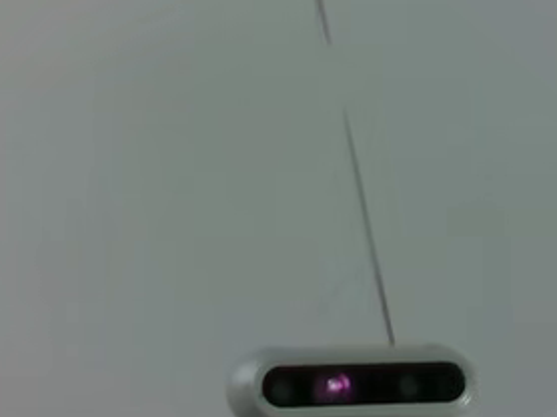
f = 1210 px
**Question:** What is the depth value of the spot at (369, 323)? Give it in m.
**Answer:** Maybe 0.786m.

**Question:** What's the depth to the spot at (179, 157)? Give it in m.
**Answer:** Its depth is about 0.784m.

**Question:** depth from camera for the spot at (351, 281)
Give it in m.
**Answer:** Looks like 0.787m.

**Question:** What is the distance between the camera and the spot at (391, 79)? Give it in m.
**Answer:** 0.791m.

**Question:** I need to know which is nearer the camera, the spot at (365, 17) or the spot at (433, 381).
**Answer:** The spot at (433, 381) is nearer the lens.

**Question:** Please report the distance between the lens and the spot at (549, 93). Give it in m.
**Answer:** Approximately 0.795m.

